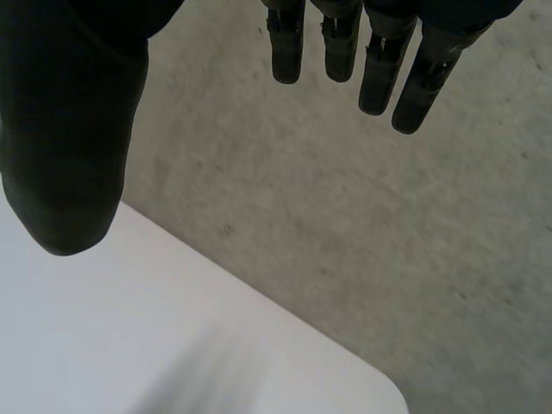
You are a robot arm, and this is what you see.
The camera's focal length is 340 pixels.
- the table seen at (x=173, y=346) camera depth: 429 millimetres
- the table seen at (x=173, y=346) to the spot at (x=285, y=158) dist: 367 millimetres
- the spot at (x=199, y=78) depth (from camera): 644 millimetres
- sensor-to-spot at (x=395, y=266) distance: 622 millimetres
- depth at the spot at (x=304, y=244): 649 millimetres
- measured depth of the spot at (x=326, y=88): 606 millimetres
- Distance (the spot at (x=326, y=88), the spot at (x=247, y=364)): 469 millimetres
